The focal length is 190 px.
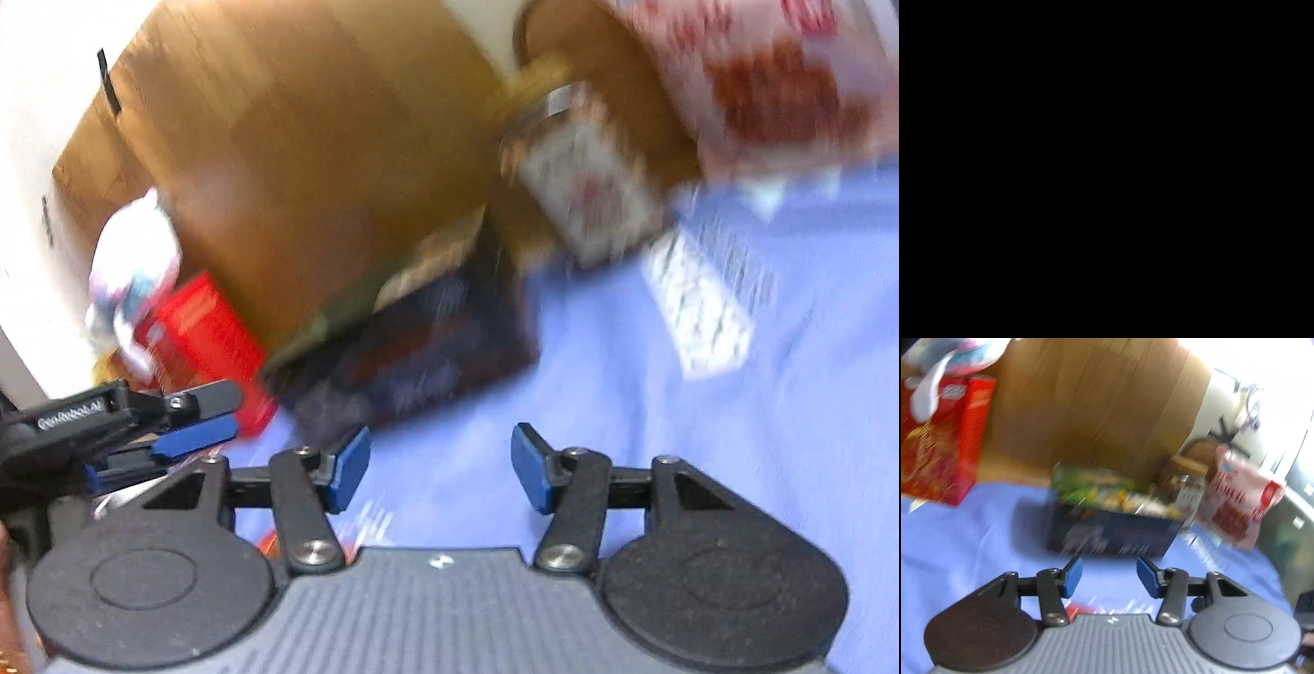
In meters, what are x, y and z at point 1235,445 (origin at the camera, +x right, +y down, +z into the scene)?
(0.369, -0.209, 0.458)

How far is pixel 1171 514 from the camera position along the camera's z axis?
0.281 m

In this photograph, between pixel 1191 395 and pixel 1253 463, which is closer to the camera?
pixel 1191 395

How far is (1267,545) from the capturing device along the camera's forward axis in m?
0.505

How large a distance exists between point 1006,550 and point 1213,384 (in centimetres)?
53.1

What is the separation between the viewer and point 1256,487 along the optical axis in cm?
39.2

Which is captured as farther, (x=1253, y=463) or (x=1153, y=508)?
(x=1253, y=463)

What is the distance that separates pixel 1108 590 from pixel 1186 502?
0.258 m

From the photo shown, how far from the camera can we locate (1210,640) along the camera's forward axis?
0.146 ft

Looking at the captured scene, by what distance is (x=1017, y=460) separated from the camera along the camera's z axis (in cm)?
34.0

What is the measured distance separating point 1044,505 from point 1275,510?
71.1 cm

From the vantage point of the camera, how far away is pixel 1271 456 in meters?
0.500

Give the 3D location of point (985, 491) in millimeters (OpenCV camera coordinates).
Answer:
(-223, -42, 282)

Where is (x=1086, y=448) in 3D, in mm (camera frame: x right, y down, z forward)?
(-53, -133, 369)

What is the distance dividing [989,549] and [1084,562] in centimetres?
12.5

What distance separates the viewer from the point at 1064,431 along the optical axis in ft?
1.094

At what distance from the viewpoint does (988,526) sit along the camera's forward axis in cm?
22.1

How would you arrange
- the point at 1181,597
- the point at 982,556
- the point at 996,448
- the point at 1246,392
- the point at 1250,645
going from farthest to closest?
the point at 1246,392 > the point at 996,448 > the point at 982,556 > the point at 1181,597 > the point at 1250,645

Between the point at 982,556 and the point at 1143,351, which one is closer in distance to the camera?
the point at 982,556

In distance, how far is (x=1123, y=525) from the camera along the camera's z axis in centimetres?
24.9

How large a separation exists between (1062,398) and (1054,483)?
0.580ft

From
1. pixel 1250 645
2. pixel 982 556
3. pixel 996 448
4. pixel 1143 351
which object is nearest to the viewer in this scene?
pixel 1250 645

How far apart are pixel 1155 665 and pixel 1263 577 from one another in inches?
20.99
